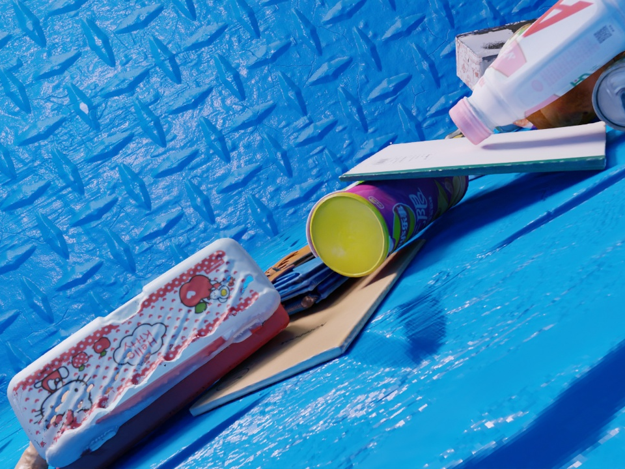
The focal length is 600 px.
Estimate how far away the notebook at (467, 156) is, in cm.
52.9
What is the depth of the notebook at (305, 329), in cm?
49.2
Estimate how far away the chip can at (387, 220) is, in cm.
56.6
